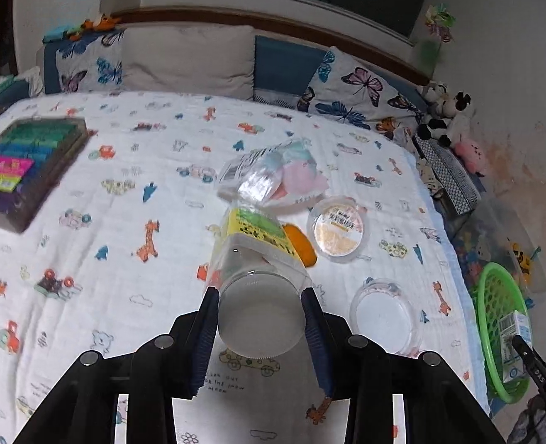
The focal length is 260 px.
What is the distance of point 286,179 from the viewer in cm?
28.9

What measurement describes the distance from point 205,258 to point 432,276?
30.1cm

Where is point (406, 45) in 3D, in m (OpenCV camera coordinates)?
(1.063, -1.378, 1.445)

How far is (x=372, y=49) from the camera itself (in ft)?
4.182

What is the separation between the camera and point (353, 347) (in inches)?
2.83

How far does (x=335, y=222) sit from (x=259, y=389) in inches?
7.23

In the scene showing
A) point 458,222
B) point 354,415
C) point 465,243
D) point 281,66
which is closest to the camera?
point 354,415

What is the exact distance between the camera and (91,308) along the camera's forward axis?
181 millimetres

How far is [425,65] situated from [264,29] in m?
1.155

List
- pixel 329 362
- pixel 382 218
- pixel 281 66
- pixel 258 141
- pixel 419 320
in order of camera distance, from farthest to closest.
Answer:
pixel 281 66
pixel 258 141
pixel 382 218
pixel 419 320
pixel 329 362

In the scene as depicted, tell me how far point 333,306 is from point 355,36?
1950mm

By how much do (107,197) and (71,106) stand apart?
0.335 m

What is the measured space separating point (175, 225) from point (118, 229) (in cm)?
6.5

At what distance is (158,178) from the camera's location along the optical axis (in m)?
0.301

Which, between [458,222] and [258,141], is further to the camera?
[458,222]

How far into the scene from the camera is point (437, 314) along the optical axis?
26.6 centimetres

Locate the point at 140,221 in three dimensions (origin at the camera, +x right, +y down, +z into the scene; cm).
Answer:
(-14.6, -0.1, 25.4)

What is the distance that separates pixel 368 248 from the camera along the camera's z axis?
30.8cm

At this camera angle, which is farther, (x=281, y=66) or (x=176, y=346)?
(x=281, y=66)

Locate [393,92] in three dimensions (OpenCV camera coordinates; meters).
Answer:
(0.597, -0.633, 1.039)

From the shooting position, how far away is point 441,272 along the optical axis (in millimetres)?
316

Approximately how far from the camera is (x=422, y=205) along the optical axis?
16.24 inches
